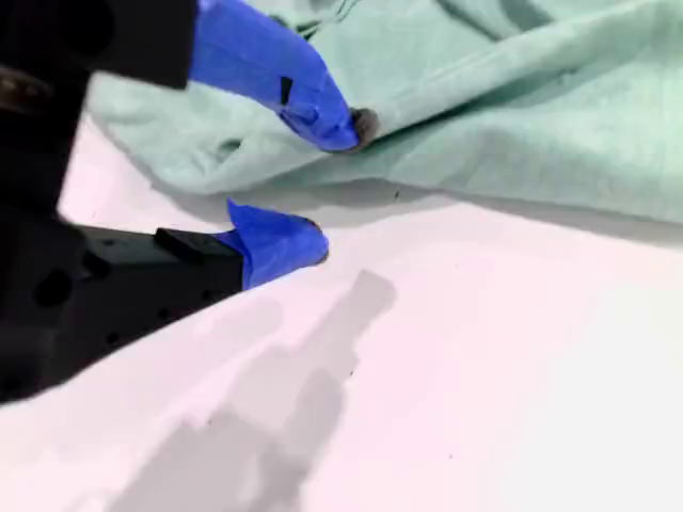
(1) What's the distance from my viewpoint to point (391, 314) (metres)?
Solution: roughly 0.171 m
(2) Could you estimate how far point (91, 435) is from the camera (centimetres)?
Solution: roughly 18.0 cm
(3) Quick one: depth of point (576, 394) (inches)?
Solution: roughly 5.6 in
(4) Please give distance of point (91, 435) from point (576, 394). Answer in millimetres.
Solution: roughly 176 mm
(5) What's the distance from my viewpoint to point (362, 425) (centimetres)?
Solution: roughly 15.5 cm
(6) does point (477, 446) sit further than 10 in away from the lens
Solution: no
